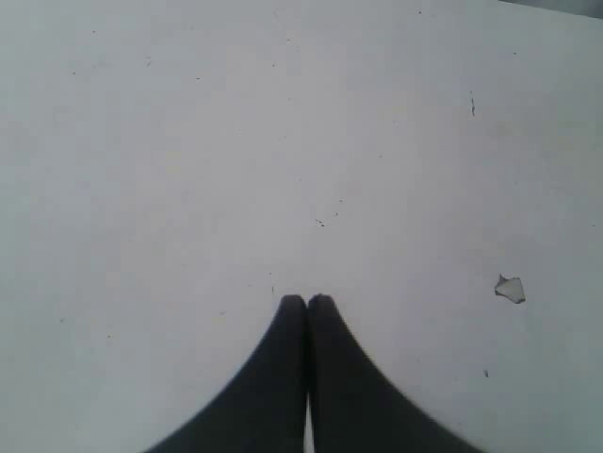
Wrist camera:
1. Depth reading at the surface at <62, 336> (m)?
About 0.268 metres.
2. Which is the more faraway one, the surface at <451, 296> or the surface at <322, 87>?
The surface at <322, 87>.
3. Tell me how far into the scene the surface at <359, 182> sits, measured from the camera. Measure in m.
About 0.371 metres.
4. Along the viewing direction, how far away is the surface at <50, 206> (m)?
About 0.327 metres.
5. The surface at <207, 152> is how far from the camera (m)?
About 0.377 metres.
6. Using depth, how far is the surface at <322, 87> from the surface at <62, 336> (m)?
About 0.305 metres.
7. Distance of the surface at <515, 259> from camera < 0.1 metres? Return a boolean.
False
